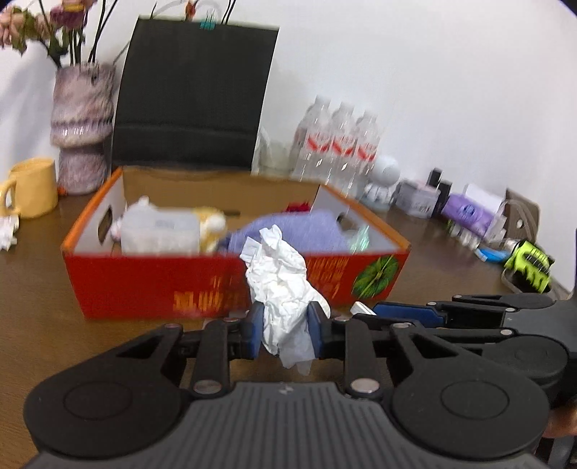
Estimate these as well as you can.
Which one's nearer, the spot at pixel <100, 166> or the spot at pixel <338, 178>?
The spot at pixel <100, 166>.
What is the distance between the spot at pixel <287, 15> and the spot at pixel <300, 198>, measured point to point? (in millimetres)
About 414mm.
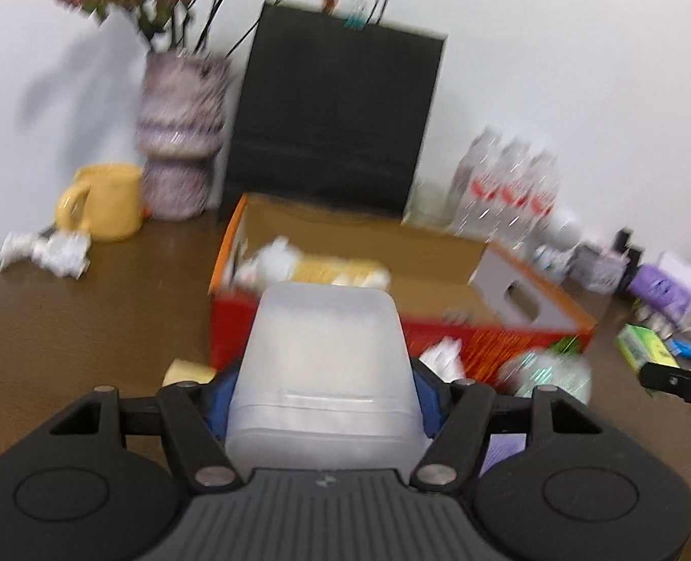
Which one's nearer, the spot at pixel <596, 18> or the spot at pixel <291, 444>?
The spot at pixel <291, 444>.
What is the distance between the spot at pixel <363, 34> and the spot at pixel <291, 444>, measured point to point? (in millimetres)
About 503mm.
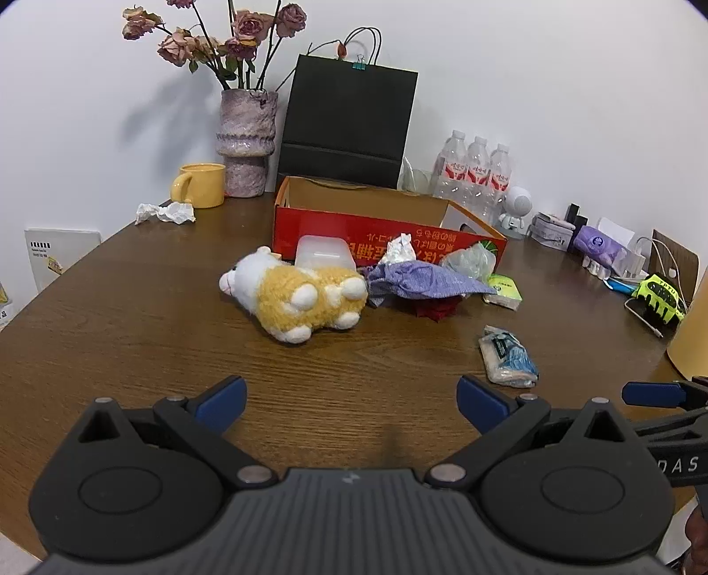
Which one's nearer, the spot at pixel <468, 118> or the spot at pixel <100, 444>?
The spot at pixel <100, 444>.
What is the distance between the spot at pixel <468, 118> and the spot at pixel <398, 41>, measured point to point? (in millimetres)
About 263mm.
